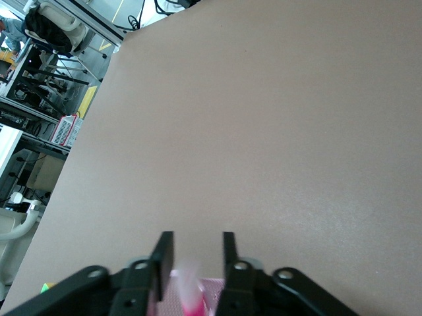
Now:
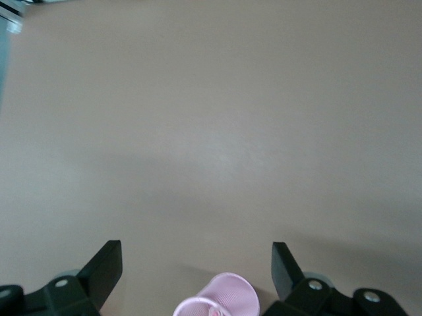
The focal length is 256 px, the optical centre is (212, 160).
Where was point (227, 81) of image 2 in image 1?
[279, 48]
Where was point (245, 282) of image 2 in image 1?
hidden
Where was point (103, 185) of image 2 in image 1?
[140, 167]
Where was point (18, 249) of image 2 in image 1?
[61, 229]
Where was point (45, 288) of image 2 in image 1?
on the gripper
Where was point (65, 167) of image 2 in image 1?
[116, 152]
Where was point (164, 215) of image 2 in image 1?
[186, 197]
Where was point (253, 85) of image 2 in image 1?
[308, 45]
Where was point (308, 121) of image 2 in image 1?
[379, 70]
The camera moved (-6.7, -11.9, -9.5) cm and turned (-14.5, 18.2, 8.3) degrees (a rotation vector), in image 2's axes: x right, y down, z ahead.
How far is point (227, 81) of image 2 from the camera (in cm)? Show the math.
In image 1: (279, 48)
Lens distortion: small
With the camera's turn undone = (279, 48) rotated by (14.5, -18.2, -8.3) degrees = (176, -41)
Disparity in y = -41 - 81 = -122 px
Pixels from centre = -41 - 160 = -201 px
Depth = (focal length * move down - pixels from centre * move ahead) / disparity = (256 * (-11.9) - (-201) * (-9.5)) / (-122) = (-3046.4 - 1909.5) / (-122) = -4955.9 / (-122) = 40.6 cm
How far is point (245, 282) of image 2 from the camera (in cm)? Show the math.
In image 1: hidden, so can't triangulate
Estimated depth: about 36.9 cm
